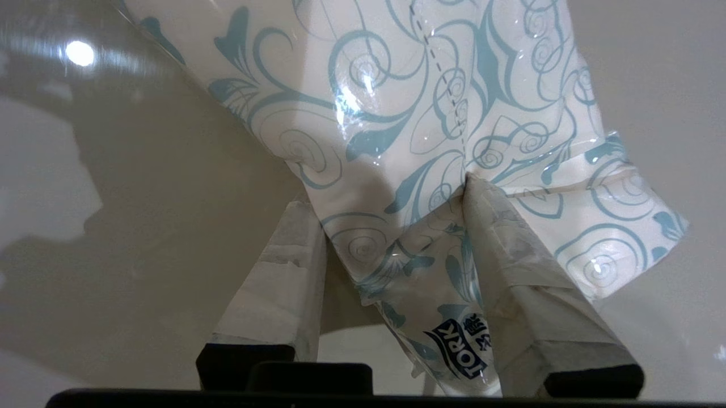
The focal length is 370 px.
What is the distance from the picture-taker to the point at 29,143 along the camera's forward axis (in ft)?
0.50

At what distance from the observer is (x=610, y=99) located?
0.621 feet

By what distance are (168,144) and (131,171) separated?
0.064 feet

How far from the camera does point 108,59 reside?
150 millimetres

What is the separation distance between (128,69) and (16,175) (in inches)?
2.50

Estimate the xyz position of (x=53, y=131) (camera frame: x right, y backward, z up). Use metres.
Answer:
(-0.129, -0.152, 0.033)

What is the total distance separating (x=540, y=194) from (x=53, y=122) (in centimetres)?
21.0

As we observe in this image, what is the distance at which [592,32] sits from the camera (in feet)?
0.60

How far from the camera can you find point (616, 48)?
0.19 metres

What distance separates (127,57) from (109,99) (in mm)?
19

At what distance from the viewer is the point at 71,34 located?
147 millimetres

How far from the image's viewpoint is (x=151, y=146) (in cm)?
16.0

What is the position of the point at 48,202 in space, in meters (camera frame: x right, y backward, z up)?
(-0.130, -0.151, 0.003)

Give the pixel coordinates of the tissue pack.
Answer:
[430, 113]

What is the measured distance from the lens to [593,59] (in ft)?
0.60
